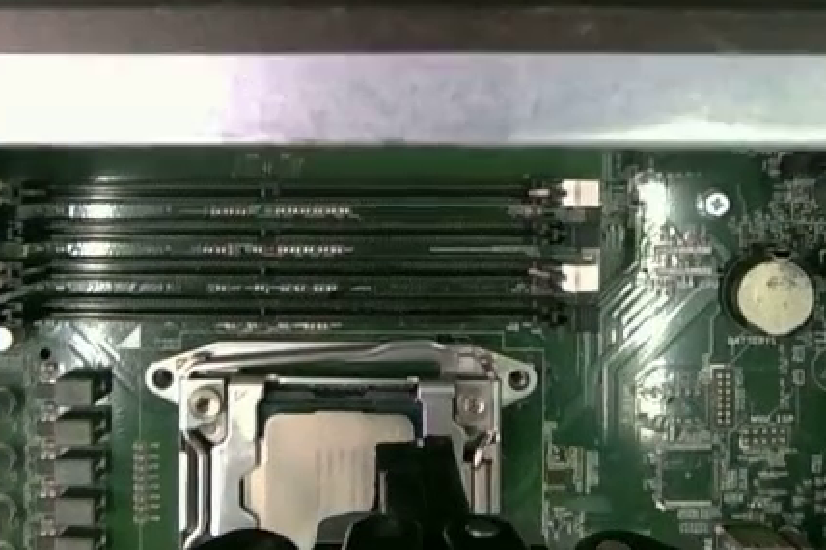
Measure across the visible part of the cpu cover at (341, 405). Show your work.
True size ≈ 4.3 cm
Opposite edges: (341, 342), (341, 514)
Size in the image = 514 - 342 = 172 px
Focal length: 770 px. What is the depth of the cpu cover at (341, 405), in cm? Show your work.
Depth = focal length × true size / size in the image = 770 × 4.3 / 172 = 19.2 cm
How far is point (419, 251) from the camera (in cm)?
20.1
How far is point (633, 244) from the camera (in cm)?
20.3
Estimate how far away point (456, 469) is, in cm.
13.9
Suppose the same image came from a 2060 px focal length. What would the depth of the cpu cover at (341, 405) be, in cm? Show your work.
Depth = focal length × true size / size in the image = 2060 × 4.3 / 172 = 51.5 cm
